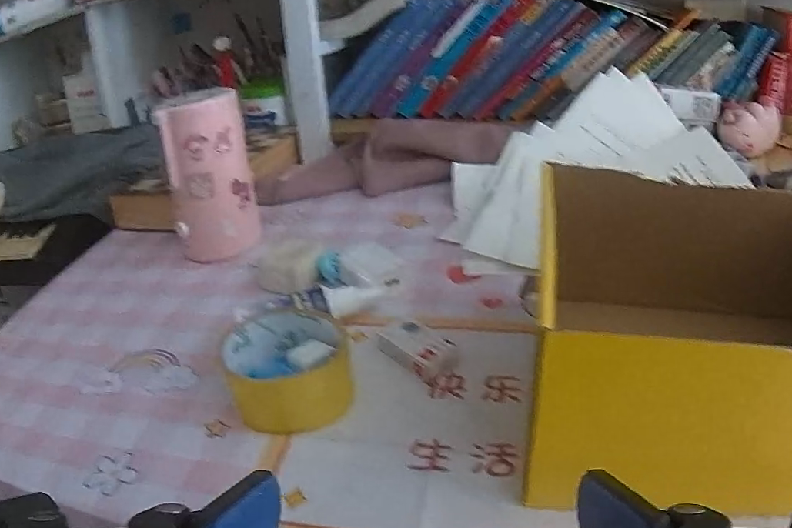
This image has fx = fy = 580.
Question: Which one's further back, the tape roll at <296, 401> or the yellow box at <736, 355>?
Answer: the tape roll

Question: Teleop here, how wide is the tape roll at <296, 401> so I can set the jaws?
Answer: 7.9 centimeters

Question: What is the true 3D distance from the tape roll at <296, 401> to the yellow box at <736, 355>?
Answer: 24.7 centimeters

